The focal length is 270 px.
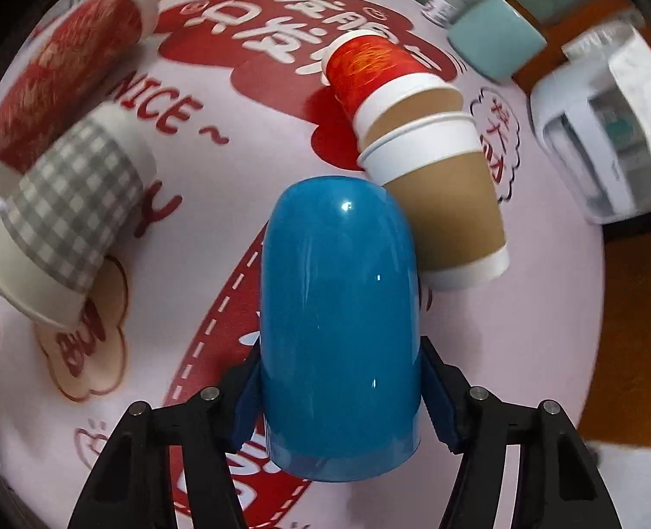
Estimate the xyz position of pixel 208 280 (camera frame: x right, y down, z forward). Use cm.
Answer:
(-5.7, 0.7, 12.0)

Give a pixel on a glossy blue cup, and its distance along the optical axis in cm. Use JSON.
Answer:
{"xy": [337, 326], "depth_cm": 7.7}

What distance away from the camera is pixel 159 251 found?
11.4 centimetres

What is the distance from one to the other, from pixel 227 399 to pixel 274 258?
0.164 ft

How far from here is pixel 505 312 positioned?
17.6 cm

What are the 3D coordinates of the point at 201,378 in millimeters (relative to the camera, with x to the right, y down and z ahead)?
(-61, 55, 110)

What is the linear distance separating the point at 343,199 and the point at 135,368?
0.126m

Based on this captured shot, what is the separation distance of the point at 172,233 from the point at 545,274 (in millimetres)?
320

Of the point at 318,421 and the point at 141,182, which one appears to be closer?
the point at 318,421

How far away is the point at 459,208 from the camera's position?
0.103 meters

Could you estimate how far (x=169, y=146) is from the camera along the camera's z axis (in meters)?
0.123

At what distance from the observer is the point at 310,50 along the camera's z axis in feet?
0.540

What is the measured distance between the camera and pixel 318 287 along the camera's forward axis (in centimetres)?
7.9

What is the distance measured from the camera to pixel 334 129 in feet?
0.509

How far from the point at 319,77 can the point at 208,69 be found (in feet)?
0.271

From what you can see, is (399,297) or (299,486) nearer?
(399,297)

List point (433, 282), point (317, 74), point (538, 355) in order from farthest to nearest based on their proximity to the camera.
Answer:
1. point (538, 355)
2. point (317, 74)
3. point (433, 282)

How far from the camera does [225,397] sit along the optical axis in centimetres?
7.4
